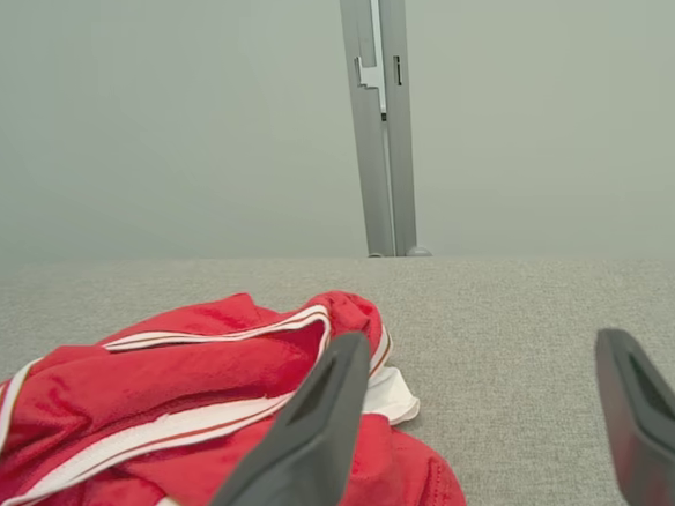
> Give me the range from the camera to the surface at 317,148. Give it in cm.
79.9
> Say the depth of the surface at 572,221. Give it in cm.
76.7
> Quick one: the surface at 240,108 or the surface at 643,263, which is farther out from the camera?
surface at 240,108
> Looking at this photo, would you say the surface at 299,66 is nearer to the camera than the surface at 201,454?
no
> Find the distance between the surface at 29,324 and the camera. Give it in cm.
44.3
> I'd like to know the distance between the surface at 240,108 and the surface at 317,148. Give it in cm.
10.7
